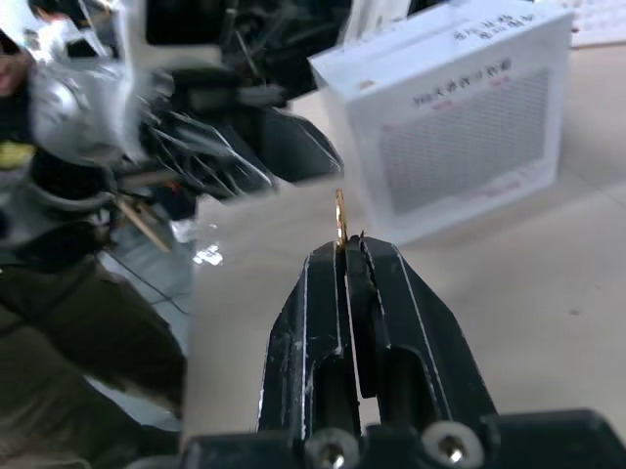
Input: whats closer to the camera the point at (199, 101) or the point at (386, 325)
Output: the point at (386, 325)
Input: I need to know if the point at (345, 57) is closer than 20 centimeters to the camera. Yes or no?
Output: no
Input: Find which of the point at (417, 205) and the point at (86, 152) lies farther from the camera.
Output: the point at (417, 205)
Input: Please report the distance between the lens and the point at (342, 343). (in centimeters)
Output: 6.2 centimeters
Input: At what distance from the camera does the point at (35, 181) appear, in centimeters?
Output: 29.0 centimeters
